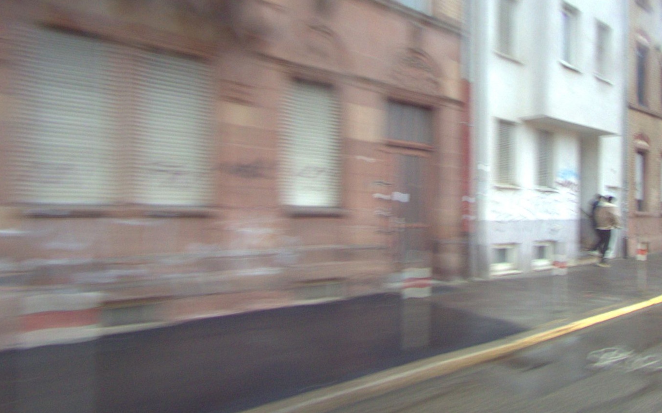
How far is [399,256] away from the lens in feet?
29.3

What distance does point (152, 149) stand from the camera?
6.34 meters

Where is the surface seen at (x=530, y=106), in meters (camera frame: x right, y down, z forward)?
(4.50, -2.17, 10.48)

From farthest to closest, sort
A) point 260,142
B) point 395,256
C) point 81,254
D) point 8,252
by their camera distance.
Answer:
1. point 395,256
2. point 260,142
3. point 81,254
4. point 8,252

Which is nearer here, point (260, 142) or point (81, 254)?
point (81, 254)

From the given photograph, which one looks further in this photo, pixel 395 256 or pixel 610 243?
pixel 610 243

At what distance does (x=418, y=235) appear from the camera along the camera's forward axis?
30.1 feet

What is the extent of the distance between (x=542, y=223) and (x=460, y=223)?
2982 mm

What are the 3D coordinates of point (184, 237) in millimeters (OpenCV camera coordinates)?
(-1852, 376, 6344)

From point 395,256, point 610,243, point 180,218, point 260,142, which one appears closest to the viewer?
point 180,218

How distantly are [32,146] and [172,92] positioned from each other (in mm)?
1687

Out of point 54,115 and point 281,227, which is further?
point 281,227

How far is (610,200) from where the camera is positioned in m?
11.8

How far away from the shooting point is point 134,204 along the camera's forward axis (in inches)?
235

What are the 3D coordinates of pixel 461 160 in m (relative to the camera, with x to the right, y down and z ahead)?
(2.63, -0.88, 9.43)

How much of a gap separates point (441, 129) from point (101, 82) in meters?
5.80

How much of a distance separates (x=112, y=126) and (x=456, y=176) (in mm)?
6063

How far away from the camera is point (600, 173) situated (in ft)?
45.0

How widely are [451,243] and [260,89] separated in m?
4.62

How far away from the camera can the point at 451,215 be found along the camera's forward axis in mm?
9229

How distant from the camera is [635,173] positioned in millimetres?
14250

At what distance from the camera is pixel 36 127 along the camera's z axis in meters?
5.64

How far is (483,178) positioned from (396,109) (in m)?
2.39
